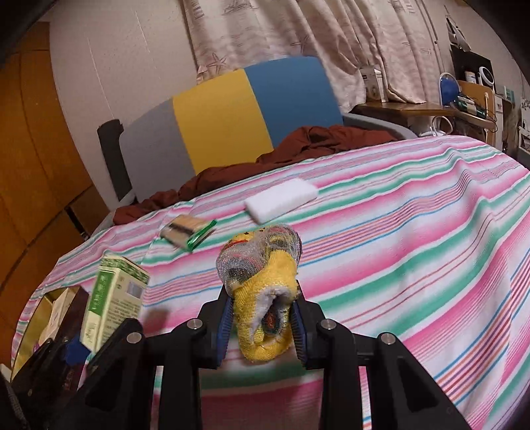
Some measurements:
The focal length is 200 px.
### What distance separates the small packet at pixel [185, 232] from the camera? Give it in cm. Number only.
27.1

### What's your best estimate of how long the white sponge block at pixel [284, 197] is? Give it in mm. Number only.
99

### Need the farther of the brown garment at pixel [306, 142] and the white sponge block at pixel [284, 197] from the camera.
brown garment

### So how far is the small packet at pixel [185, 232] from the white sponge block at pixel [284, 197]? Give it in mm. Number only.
146

